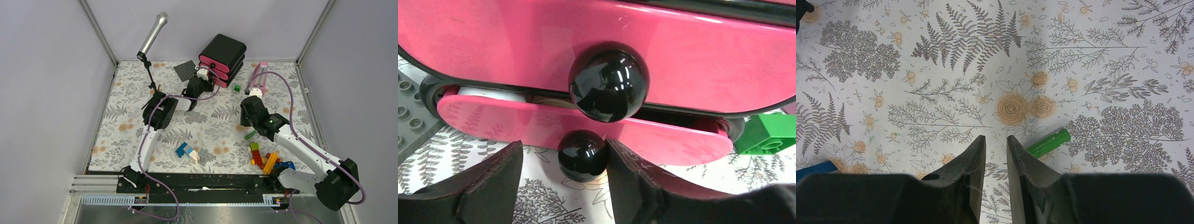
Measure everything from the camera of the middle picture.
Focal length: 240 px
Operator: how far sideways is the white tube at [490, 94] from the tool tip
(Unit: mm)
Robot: 38 millimeters to the left
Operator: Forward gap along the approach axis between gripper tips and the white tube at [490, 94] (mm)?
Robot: 8 millimeters
